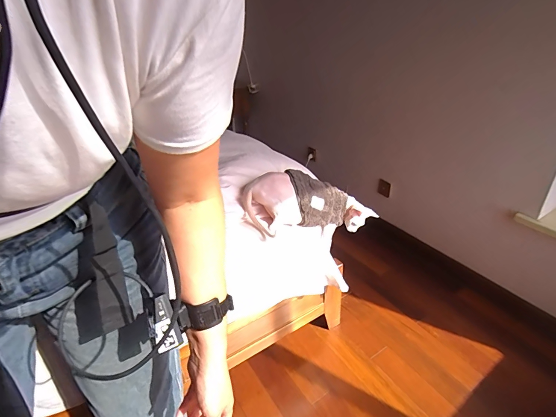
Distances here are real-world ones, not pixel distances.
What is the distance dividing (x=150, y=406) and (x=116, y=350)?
136mm

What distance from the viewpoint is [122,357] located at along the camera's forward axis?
0.530 metres

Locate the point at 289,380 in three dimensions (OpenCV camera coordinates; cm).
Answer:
(4.7, 61.0, 116.1)

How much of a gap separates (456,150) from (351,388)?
1128 millimetres

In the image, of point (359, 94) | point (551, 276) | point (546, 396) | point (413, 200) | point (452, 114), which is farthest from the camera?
point (359, 94)

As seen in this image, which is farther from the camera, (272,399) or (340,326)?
(340,326)

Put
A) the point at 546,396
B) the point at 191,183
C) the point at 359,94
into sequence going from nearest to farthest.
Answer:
the point at 191,183 < the point at 546,396 < the point at 359,94

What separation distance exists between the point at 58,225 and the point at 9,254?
4.9 cm

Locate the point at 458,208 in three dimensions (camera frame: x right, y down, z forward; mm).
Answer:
(877, -1, 1506)

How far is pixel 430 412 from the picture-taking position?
102.0 centimetres

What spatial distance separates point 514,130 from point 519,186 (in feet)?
0.720

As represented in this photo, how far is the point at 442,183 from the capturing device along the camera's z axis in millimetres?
1574

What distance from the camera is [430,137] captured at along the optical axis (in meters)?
1.599

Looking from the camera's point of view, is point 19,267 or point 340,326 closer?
point 19,267

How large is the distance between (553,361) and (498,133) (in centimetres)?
89.3

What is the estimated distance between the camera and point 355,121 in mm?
1979

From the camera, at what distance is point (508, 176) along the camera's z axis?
4.048ft

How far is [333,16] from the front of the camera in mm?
1845

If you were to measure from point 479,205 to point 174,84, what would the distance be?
4.975 feet

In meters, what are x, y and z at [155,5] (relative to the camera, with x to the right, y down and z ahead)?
(-0.068, -0.114, 0.191)

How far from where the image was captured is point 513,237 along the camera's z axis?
4.154 feet

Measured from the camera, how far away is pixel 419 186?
1.711m

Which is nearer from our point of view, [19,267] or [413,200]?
[19,267]
